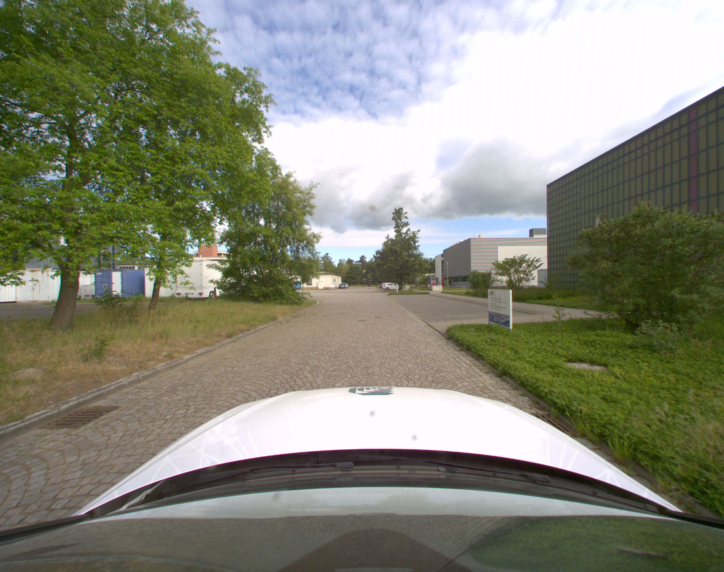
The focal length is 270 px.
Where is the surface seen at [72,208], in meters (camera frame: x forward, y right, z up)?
(5.61, -6.11, 1.55)

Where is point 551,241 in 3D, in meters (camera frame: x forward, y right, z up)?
(25.22, 17.20, 3.91)

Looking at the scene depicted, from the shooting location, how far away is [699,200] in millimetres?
13919

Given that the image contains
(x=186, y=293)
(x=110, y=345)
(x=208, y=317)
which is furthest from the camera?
(x=186, y=293)

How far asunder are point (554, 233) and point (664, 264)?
881 inches

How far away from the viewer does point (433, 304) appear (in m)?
18.9

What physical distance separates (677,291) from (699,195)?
13.8 m

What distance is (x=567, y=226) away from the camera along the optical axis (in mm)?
23160

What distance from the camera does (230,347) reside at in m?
6.99

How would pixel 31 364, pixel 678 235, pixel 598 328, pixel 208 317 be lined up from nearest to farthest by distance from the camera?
pixel 31 364, pixel 678 235, pixel 598 328, pixel 208 317

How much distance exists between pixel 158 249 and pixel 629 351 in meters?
10.4

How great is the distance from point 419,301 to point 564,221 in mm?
14709

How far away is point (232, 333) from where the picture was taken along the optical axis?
25.4ft

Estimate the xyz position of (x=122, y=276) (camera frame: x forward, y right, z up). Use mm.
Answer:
(23598, -21312, 643)

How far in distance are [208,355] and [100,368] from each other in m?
2.02

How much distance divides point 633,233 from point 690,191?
13.7 m

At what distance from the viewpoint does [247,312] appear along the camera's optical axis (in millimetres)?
12336

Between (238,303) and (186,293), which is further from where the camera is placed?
(186,293)

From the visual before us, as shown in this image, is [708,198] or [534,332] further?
[708,198]

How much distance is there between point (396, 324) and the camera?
10352 mm

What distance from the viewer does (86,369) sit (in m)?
4.35

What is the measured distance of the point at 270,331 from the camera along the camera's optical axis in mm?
9320

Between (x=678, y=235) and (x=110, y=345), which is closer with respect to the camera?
(x=110, y=345)
